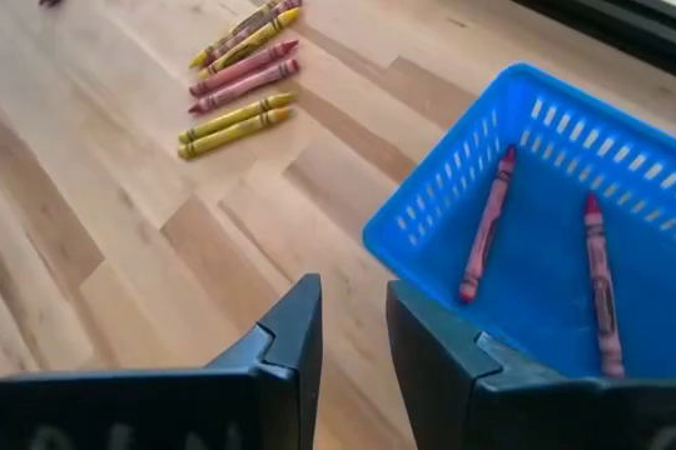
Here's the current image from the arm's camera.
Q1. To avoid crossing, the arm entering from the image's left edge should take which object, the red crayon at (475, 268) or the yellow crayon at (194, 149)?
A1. The yellow crayon.

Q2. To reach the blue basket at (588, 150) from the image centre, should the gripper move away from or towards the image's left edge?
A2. Away from.

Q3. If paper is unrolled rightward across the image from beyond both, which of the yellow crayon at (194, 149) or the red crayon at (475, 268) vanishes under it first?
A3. The yellow crayon.

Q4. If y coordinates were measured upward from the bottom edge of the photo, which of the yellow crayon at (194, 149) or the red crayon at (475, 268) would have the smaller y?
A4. The red crayon.

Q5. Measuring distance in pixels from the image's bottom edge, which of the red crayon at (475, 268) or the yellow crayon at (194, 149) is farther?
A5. The yellow crayon.

